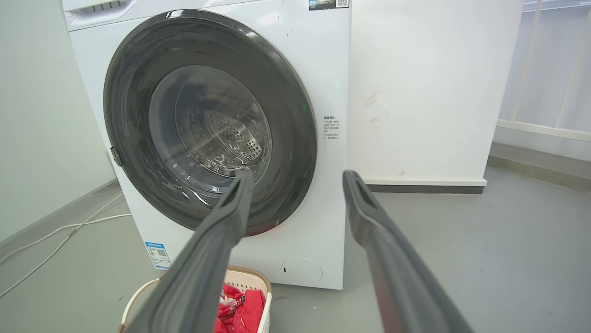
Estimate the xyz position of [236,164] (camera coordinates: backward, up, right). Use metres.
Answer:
(-0.582, -0.003, -0.145)

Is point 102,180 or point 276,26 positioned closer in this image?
point 276,26

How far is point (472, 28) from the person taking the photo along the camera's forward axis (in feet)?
2.644

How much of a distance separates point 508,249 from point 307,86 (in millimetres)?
883

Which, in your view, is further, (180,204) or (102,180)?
(102,180)

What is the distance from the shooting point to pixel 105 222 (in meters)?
1.065

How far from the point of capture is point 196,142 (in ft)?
1.888

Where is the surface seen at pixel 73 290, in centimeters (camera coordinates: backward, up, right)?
(-71.2, -42.2, -72.8)

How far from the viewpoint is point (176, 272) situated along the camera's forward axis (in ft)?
0.205

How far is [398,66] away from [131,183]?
100.5 cm

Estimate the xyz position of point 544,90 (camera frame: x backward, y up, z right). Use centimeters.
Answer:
(-116.0, 39.2, 136.3)

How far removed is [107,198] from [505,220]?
1.943 m

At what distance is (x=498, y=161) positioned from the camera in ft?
4.098

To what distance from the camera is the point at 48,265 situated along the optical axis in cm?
82.1

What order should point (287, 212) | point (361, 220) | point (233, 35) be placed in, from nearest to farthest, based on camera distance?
point (361, 220) → point (233, 35) → point (287, 212)

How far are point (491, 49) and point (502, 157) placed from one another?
2.384 feet

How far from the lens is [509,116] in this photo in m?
1.285

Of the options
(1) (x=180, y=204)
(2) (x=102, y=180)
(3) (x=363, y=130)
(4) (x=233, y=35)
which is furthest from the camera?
(2) (x=102, y=180)

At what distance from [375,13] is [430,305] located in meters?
1.026

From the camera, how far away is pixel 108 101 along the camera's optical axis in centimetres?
48.3

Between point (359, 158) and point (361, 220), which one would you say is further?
point (359, 158)

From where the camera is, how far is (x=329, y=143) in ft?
1.514

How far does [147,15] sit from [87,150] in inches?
44.07
